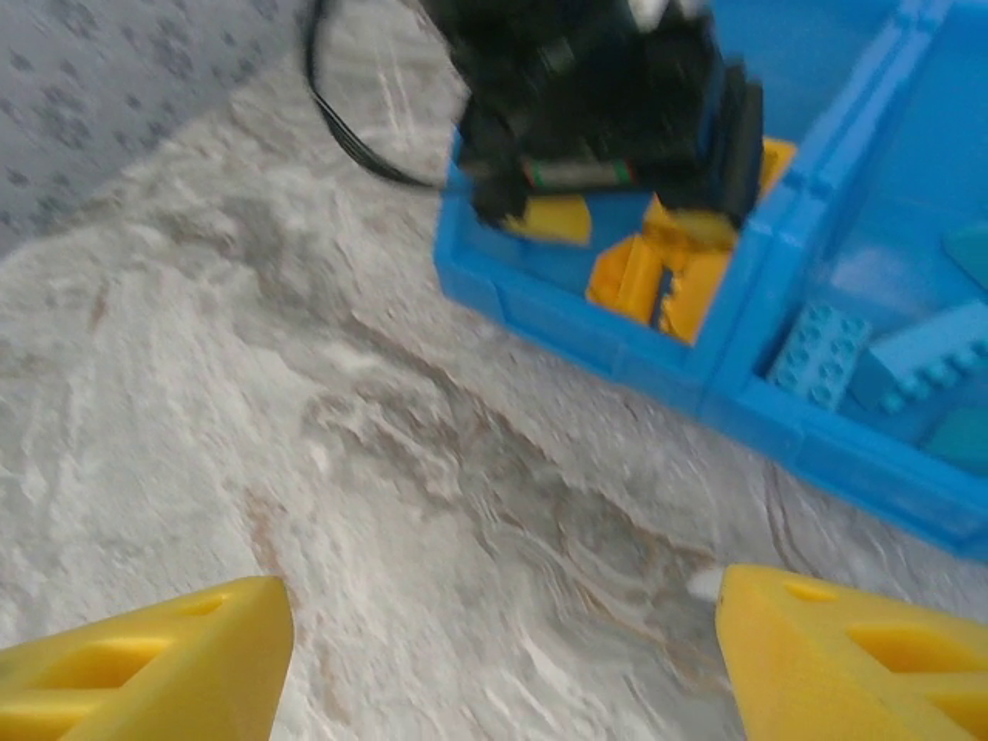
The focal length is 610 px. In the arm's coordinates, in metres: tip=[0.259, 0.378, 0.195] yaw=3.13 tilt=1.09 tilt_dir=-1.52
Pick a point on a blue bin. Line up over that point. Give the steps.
Blue bin: at (862, 76)
Going straight down, the gripper lands at: (560, 733)
Error right in the picture ≈ 0.158 m
Error up in the picture ≈ 0.234 m
Picture right, in the arm's axes = (cos(yaw), sin(yaw)) = (cos(3.13), sin(3.13)) = (-1.000, 0.012)
Picture up, in the arm's axes = (-sin(yaw), cos(yaw)) = (-0.012, -1.000)
Move = error right * picture right + error up * picture up = 0.158 * (-1.000, 0.012) + 0.234 * (-0.012, -1.000) = (-0.161, -0.232) m
Goal = tip + move = (0.259, 0.378) + (-0.161, -0.232) = (0.098, 0.146) m
Distance to move = sqrt((-0.161)^2 + (-0.232)^2) = 0.282 m
Already lined up (within 0.02 m)? 0.282 >= 0.02, so no
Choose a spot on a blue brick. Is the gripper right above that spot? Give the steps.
Blue brick: at (928, 355)
Going straight down, the gripper lands at: (560, 733)
Error right in the picture ≈ 0.178 m
Error up in the picture ≈ 0.137 m
Picture right, in the arm's axes = (cos(yaw), sin(yaw)) = (cos(3.13), sin(3.13)) = (-1.000, 0.012)
Picture up, in the arm's axes = (-sin(yaw), cos(yaw)) = (-0.012, -1.000)
Move = error right * picture right + error up * picture up = 0.178 * (-1.000, 0.012) + 0.137 * (-0.012, -1.000) = (-0.180, -0.135) m
Goal = tip + move = (0.259, 0.378) + (-0.180, -0.135) = (0.079, 0.243) m
Distance to move = sqrt((-0.180)^2 + (-0.135)^2) = 0.225 m
Lined up (within 0.02 m)? 0.225 >= 0.02, so no
